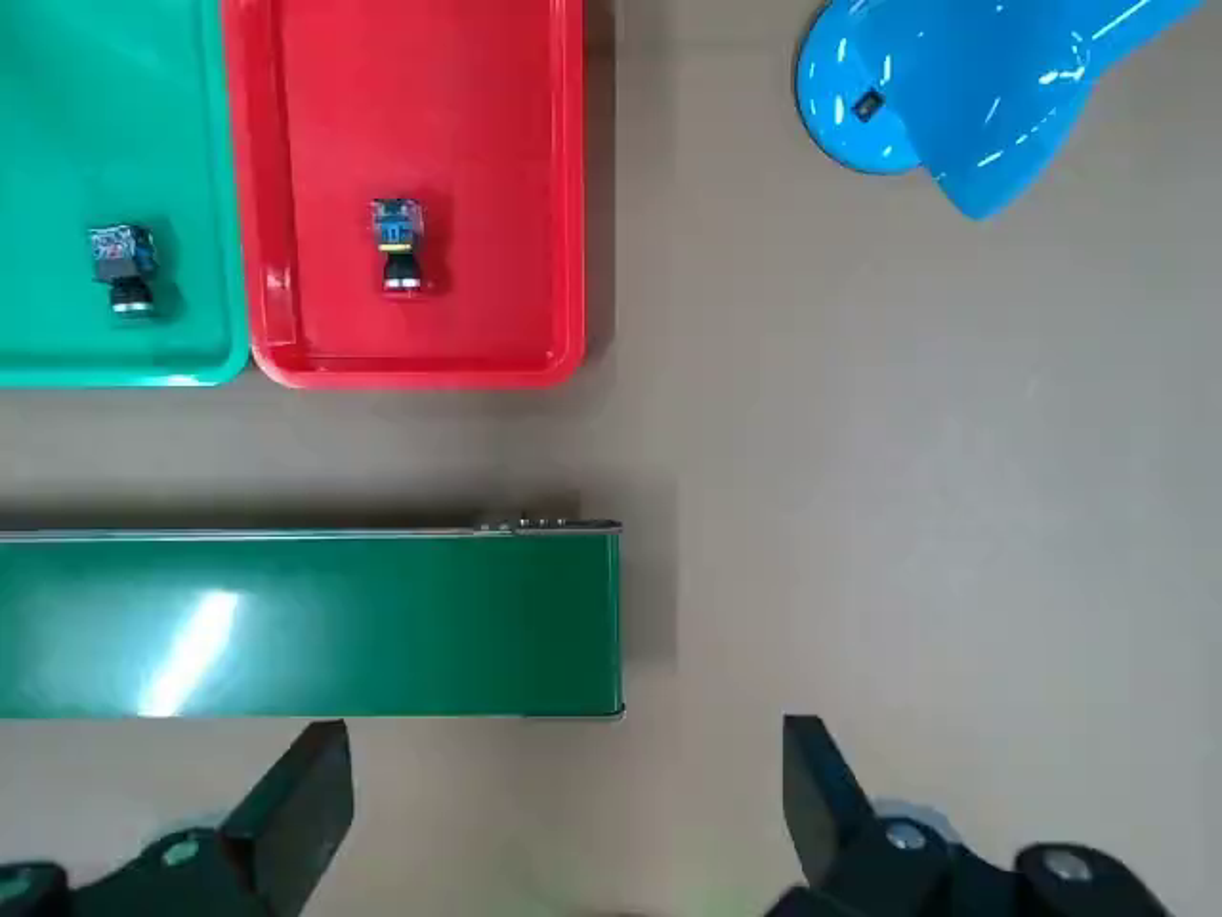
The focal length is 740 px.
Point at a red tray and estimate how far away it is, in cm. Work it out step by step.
Position in the image: (443, 104)
Opposite edges: (241, 193), (583, 193)
Apparent size = 583 - 241 = 342 px
True size ~ 25.9 cm
Distance from the camera = focal length * true size / apparent size = 740 * 25.9 / 342 = 56.0 cm
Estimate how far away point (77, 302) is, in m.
0.60
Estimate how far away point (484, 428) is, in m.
0.62
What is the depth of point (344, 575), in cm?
57.3
